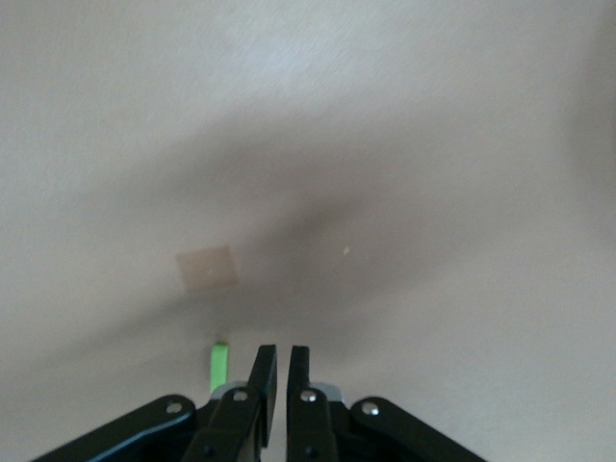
Pixel (x=441, y=177) has a depth from the camera of 7.6 inches.
The camera sees pixel (x=77, y=139) at a depth of 7.1 inches.
Along the camera's viewing axis, pixel (x=518, y=160) is 7.5 inches out.
The straight-line distance between pixel (x=428, y=254) and pixel (x=99, y=179) is 7.0 inches.
Pixel (x=412, y=399) is at a depth of 9.3 inches.
Along the camera's viewing axis, pixel (x=99, y=179) is 7.4 inches out.
